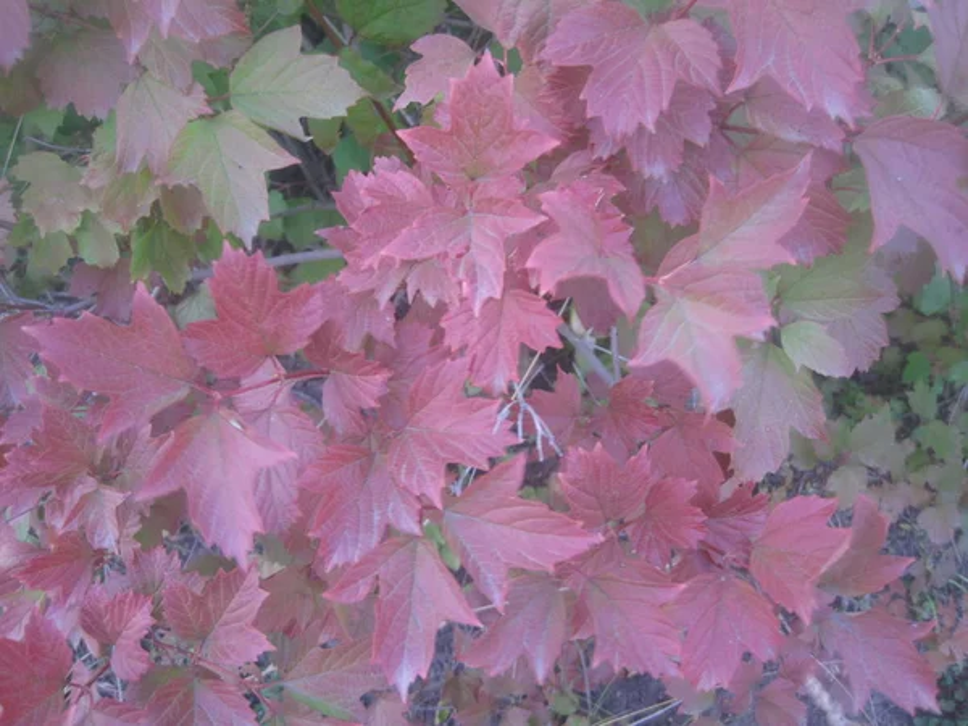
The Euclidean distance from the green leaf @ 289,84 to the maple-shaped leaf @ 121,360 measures 21.3 centimeters.
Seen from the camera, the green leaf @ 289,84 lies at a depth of 64.7 centimeters.
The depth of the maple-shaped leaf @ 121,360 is 51.4 centimeters.
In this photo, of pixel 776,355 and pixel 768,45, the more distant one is pixel 776,355.
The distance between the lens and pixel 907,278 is 75.4 centimeters.
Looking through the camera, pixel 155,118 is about 63.3 centimeters away.
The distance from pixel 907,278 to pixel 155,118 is 48.4 centimeters.
